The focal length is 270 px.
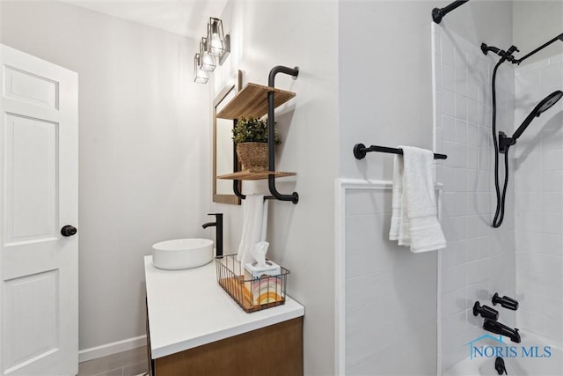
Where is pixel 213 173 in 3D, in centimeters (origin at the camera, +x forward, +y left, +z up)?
(212, 53, 12)

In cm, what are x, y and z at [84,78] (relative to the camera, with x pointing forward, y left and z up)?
(193, 139, 77)

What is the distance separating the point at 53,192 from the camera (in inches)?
64.7

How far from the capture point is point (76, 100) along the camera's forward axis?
5.77 feet

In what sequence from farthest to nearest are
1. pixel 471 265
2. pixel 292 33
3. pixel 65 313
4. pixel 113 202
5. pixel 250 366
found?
pixel 113 202 → pixel 65 313 → pixel 471 265 → pixel 292 33 → pixel 250 366

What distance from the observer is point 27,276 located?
5.04 feet

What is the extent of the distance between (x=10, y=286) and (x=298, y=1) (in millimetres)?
2034

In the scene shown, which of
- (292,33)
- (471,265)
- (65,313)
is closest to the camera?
(292,33)

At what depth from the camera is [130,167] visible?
207 centimetres

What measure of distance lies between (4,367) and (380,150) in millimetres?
2156

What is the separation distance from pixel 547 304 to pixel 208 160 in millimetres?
2411

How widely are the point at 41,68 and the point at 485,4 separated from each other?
8.18 ft

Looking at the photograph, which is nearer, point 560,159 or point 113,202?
point 560,159

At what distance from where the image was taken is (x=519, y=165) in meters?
1.59

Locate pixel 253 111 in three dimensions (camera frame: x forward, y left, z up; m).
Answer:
(1.28, 0.13, 0.36)

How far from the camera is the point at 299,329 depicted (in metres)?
1.04

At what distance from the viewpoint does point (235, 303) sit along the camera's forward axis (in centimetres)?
108

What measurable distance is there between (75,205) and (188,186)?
2.55ft

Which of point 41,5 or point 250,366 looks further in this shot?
point 41,5

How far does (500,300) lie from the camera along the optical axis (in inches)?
54.5

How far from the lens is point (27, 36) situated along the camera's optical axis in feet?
5.75

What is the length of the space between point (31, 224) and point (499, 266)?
262 cm

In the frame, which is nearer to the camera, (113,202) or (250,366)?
(250,366)
